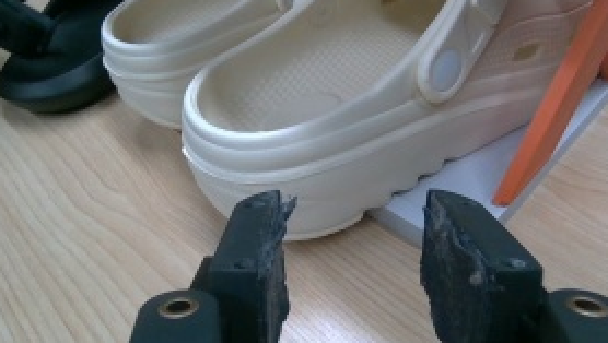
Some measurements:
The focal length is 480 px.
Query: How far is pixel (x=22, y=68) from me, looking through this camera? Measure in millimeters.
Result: 322
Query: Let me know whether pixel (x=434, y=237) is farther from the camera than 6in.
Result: no
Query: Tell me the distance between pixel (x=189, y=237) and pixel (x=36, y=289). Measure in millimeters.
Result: 74
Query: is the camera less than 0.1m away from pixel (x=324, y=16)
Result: no
